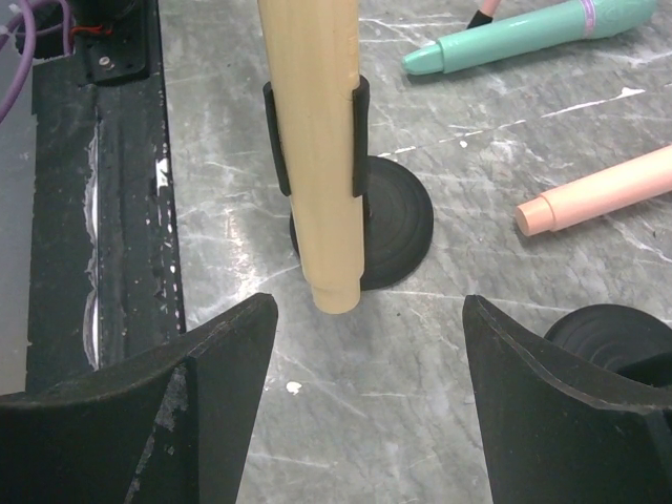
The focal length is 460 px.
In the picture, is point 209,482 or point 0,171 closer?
point 209,482

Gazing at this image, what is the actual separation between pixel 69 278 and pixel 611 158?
18.07 inches

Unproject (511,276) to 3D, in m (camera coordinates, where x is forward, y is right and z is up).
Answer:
(0.337, 0.135, -0.019)

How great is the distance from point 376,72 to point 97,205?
277mm

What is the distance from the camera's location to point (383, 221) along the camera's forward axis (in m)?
0.35

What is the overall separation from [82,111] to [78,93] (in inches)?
0.96

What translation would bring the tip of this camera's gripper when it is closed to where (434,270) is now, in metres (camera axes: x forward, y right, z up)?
(0.200, 0.067, 0.004)

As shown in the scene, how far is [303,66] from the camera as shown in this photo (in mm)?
155

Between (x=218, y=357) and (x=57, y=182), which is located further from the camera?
(x=57, y=182)

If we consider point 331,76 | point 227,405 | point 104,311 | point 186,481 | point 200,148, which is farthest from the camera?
point 200,148

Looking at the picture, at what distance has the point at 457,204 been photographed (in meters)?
0.37

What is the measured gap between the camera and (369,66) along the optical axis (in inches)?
17.24

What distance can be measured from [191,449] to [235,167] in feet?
1.14

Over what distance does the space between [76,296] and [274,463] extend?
20.7 centimetres

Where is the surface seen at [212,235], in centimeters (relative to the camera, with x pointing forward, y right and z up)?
(38.9, -10.1, 1.4)

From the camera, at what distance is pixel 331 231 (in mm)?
203

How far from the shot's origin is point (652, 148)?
0.36 metres

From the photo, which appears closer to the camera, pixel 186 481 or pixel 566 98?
pixel 186 481

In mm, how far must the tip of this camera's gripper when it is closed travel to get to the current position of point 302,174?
65

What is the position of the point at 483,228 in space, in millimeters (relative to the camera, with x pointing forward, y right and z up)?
(356, 119, 19)

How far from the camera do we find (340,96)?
164mm

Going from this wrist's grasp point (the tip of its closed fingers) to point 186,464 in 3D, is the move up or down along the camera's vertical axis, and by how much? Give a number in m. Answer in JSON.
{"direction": "down", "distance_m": 0.023}

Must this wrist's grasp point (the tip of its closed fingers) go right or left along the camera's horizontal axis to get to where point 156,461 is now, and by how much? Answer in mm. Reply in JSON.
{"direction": "left", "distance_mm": 40}

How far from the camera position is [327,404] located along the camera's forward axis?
323mm

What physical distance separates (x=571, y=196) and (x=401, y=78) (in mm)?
197

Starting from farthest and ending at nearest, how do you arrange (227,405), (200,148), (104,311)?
(200,148), (104,311), (227,405)

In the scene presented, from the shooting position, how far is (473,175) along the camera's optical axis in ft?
1.23
